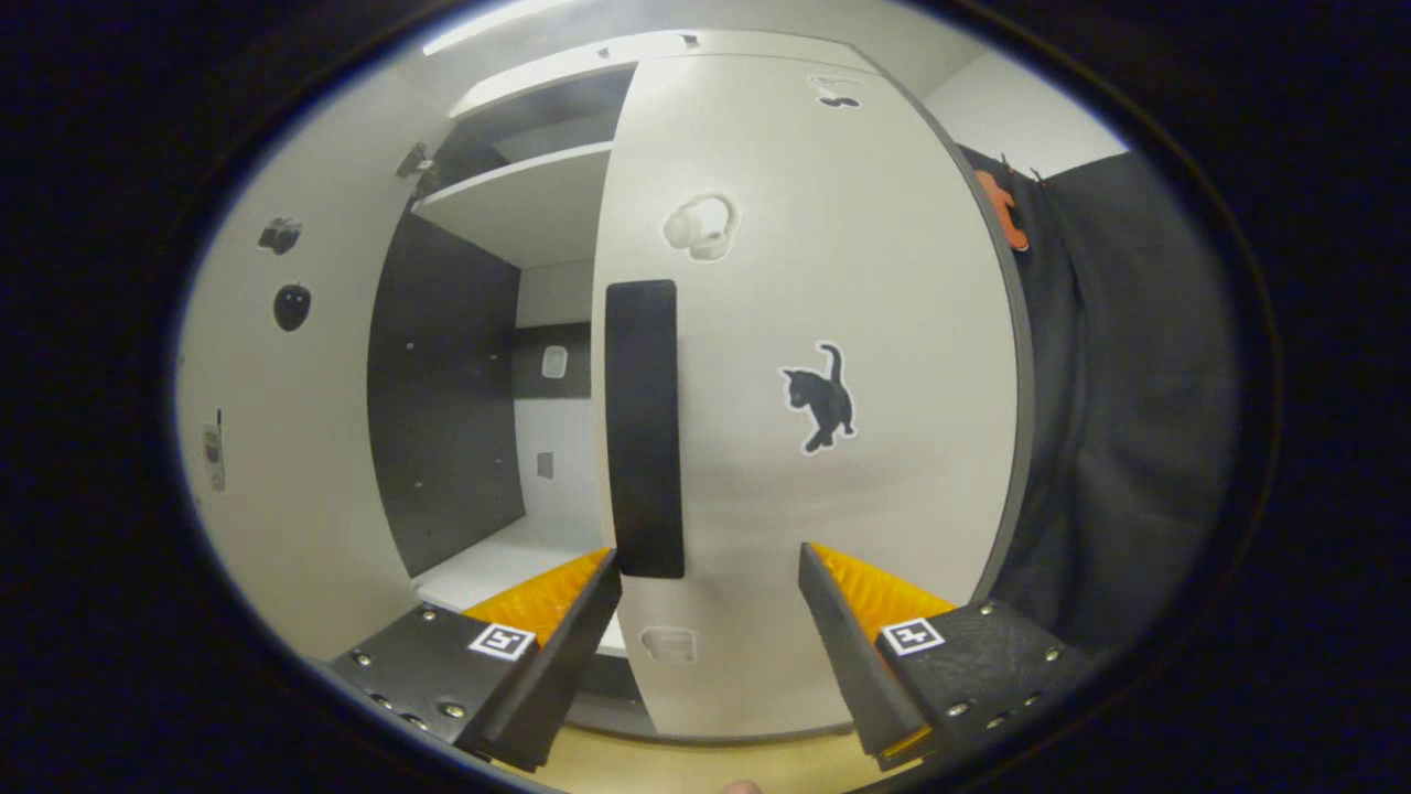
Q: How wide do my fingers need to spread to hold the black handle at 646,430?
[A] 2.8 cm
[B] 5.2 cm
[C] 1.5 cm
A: A
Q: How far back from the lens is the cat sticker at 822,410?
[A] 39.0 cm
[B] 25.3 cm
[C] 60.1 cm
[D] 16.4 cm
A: D
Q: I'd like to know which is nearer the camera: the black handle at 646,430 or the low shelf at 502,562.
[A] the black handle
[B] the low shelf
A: A
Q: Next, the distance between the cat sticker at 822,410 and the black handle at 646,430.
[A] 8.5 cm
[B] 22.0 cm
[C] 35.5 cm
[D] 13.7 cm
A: A
